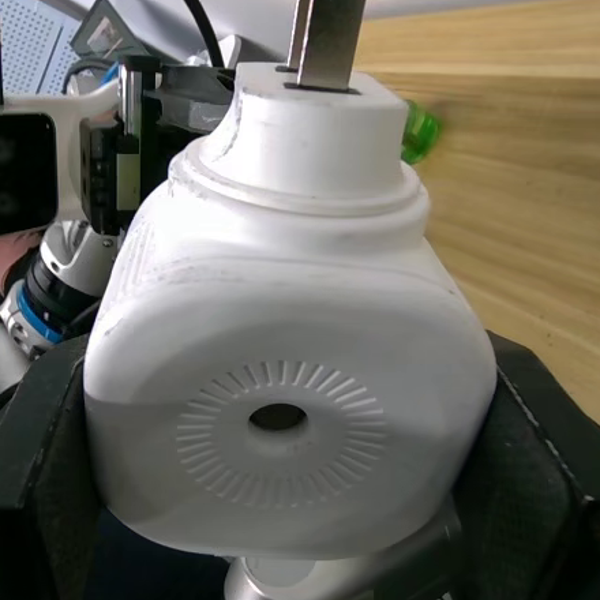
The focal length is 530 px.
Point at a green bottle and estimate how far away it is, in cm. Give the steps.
Pixel: (422, 124)
Endpoints: (418, 161), (424, 108)
Size in pixels = √((424 − 418)² + (161 − 108)²) = 53 px
Real size ≈ 4.0 cm
Distance from the camera = focal length × real size ÷ size in pixels = 530 × 4.0 ÷ 53 = 40.0 cm
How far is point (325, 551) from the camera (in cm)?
8.9
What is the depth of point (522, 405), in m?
0.067
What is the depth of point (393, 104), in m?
0.065
